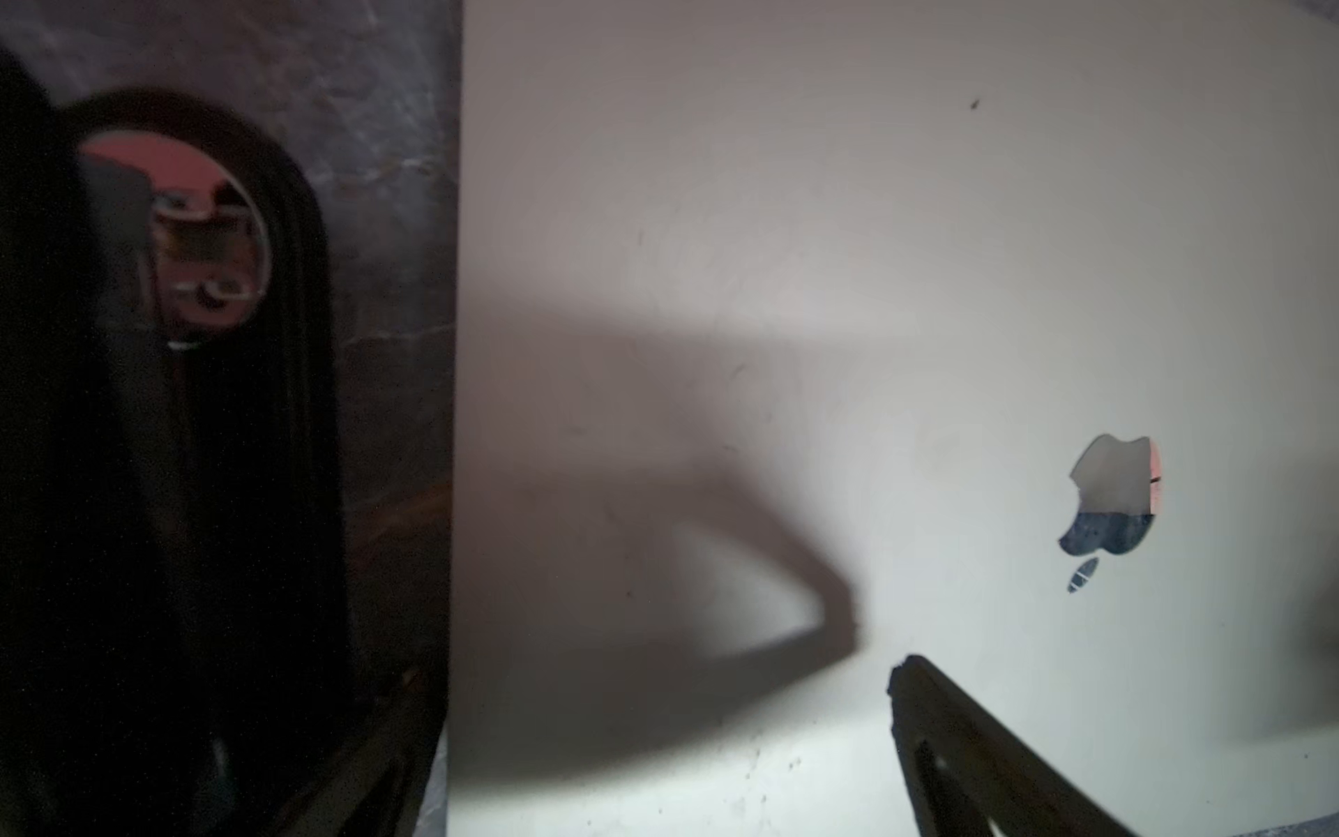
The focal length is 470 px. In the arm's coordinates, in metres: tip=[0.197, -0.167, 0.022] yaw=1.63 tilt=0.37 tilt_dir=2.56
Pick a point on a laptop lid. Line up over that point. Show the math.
Laptop lid: at (796, 291)
Where the gripper would land: (659, 664)
Offset right in the picture ~ 0.025 m
Offset up in the picture ~ 0.073 m
Picture right, in the arm's axes = (cos(yaw), sin(yaw)) = (cos(1.63), sin(1.63)) = (-0.059, 0.998)
Picture up, in the arm's axes = (-sin(yaw), cos(yaw)) = (-0.998, -0.059)
Move = offset right * picture right + offset up * picture up = 0.025 * (-0.059, 0.998) + 0.073 * (-0.998, -0.059) = (-0.074, 0.021) m
New position = tip + move = (0.197, -0.167) + (-0.074, 0.021) = (0.123, -0.146) m
Distance to move = sqrt((-0.074)**2 + 0.021**2) = 0.077 m
Lined up to begin with (within 0.02 m)? 0.077 >= 0.02, so no
